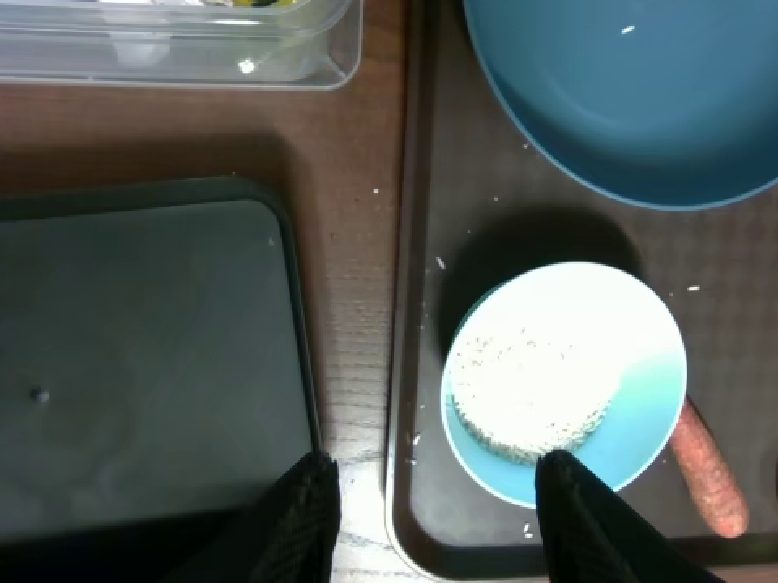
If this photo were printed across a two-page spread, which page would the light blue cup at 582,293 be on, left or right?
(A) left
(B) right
B
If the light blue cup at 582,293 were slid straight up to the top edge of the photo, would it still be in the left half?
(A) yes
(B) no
B
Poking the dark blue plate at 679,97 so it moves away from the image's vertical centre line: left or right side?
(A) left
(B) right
A
